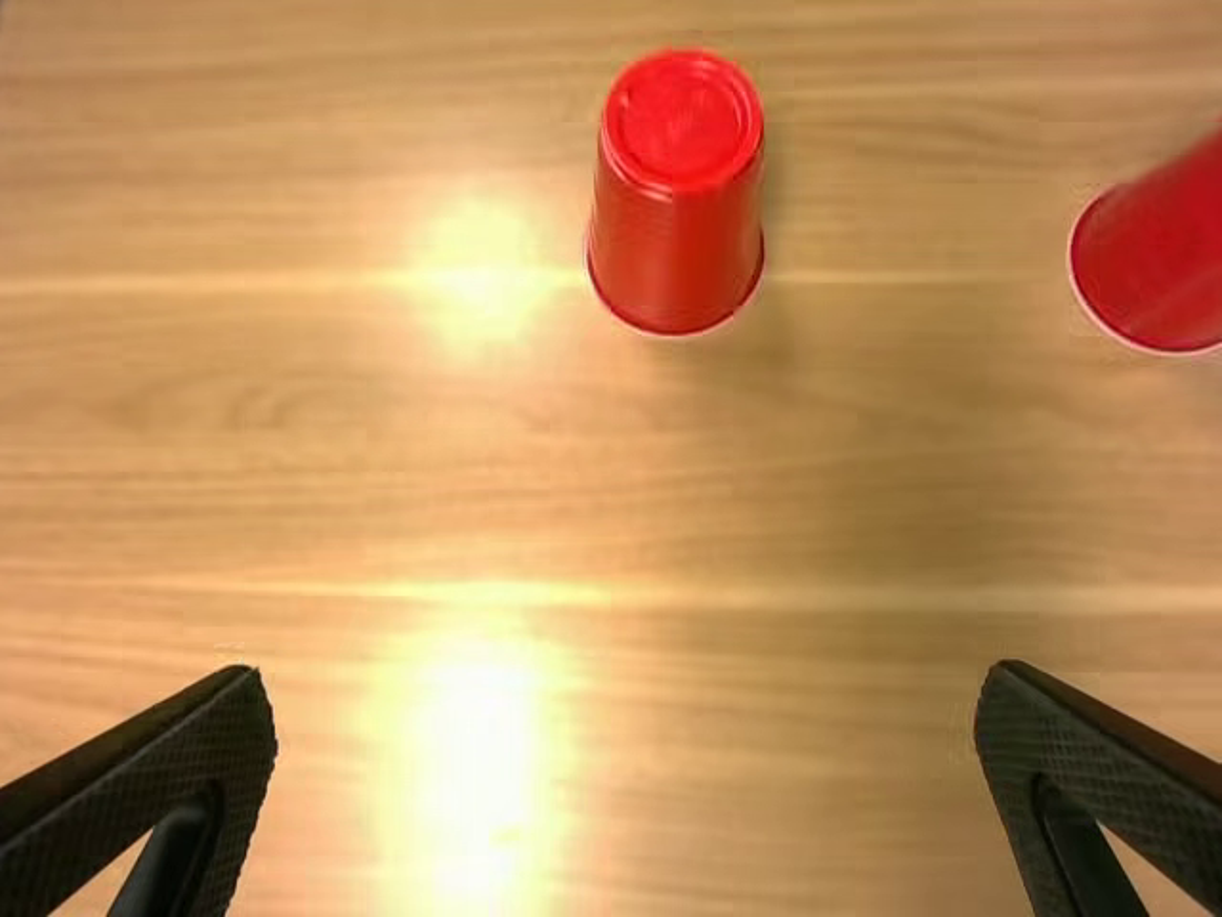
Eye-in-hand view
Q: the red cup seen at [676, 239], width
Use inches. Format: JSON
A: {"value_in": 2.7}
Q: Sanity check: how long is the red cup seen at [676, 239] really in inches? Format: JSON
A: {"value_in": 5.2}
